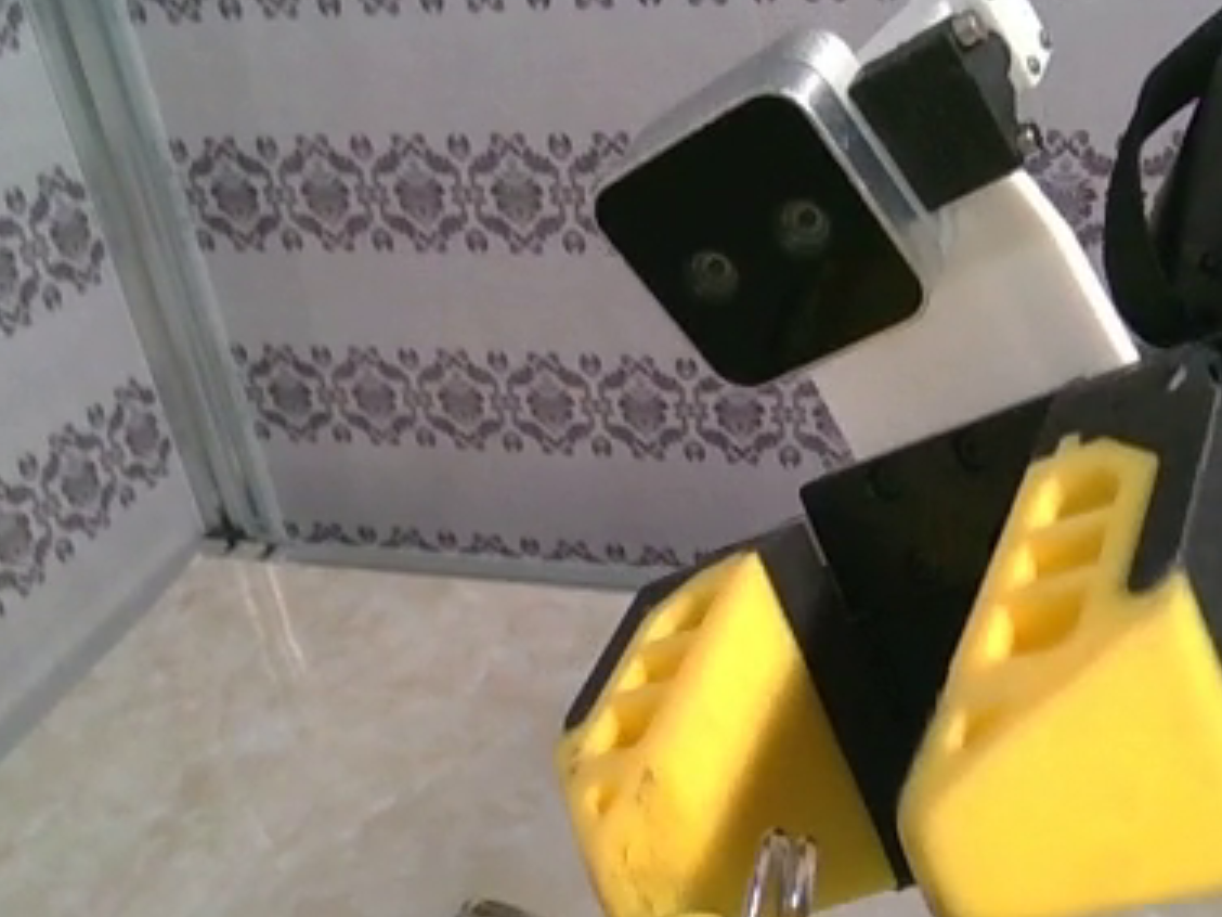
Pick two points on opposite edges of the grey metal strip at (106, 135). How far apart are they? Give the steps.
Physical size ≈ 4.7 cm
Endpoints: (77, 146), (157, 118)
Size in the image = √((157 - 77)² + (146 - 118)²) = 85 px
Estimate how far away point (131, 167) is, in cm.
74.1
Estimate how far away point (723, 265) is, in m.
0.195
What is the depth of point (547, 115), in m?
0.687
